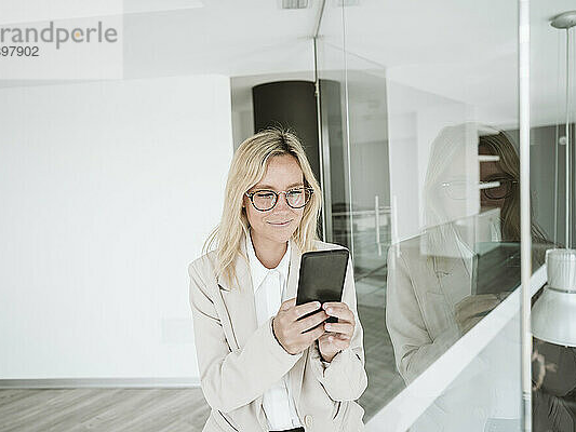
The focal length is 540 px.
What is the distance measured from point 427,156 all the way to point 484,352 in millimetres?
377

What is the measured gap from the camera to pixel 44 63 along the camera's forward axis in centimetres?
334

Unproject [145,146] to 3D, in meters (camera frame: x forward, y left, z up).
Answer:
(3.40, 0.90, 0.44)

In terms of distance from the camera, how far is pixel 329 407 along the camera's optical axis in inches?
46.3

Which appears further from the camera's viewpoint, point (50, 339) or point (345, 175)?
point (50, 339)

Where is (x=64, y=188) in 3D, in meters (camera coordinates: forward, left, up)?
(3.41, 1.42, 0.18)

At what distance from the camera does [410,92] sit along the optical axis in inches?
44.2

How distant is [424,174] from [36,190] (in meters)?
3.03

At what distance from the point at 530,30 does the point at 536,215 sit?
224 millimetres

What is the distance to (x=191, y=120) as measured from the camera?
134 inches

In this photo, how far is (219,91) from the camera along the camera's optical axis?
3438 millimetres

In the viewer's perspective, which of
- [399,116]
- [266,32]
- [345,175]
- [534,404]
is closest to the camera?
[534,404]

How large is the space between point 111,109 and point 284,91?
3.90ft

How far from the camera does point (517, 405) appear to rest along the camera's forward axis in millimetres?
691

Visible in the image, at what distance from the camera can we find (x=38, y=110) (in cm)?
342

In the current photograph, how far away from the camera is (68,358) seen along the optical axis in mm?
3472

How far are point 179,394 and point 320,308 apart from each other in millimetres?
2567

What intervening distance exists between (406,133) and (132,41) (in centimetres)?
256

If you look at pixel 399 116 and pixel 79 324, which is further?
pixel 79 324

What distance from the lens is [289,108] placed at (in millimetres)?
3789

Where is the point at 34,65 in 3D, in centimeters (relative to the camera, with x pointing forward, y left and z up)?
(336, 159, 95)

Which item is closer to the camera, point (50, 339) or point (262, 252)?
point (262, 252)

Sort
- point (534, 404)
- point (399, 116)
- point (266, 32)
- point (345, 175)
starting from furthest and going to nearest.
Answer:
point (266, 32) > point (345, 175) > point (399, 116) > point (534, 404)
